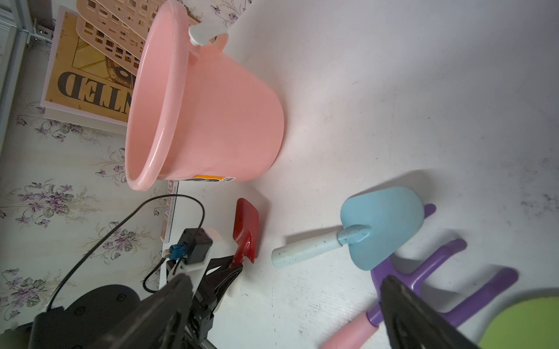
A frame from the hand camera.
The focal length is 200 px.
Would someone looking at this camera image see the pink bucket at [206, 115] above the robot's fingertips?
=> Yep.
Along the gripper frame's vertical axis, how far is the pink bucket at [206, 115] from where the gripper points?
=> Up: 1.8 in.
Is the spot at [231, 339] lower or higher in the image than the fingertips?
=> Lower.
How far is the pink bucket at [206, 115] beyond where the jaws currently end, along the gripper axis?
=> 6.1 in.
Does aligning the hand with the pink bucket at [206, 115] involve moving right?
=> Nope.
